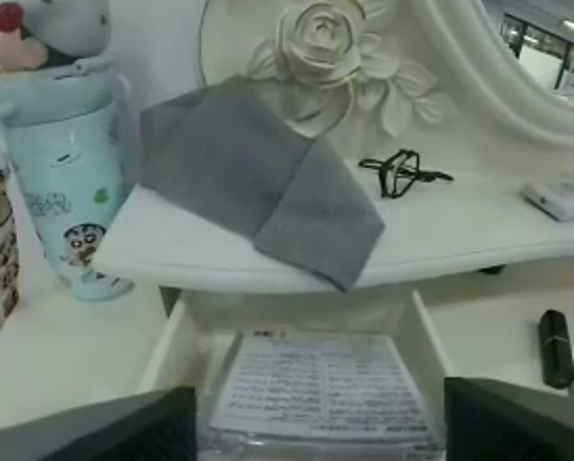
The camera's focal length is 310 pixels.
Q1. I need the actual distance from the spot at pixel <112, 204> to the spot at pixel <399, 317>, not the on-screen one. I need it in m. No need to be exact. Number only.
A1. 0.21

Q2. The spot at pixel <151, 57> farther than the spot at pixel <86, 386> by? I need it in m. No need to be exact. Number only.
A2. 0.03

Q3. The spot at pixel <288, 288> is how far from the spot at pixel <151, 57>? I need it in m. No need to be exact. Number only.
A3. 0.19

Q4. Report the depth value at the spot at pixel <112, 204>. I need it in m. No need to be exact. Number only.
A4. 0.20

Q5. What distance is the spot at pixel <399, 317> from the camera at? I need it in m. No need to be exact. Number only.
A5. 0.19

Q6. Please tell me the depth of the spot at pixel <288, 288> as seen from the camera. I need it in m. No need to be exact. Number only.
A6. 0.15

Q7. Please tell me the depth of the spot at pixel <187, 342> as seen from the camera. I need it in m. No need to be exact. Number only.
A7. 0.17

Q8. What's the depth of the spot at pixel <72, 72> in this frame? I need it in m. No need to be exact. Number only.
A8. 0.15

